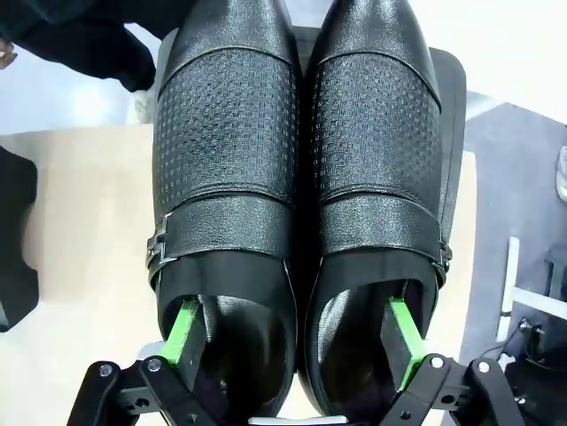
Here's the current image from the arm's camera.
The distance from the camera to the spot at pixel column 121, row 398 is 8.3cm.
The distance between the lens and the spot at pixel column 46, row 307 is 28.5cm.
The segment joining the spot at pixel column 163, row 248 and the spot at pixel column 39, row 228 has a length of 28.4cm.
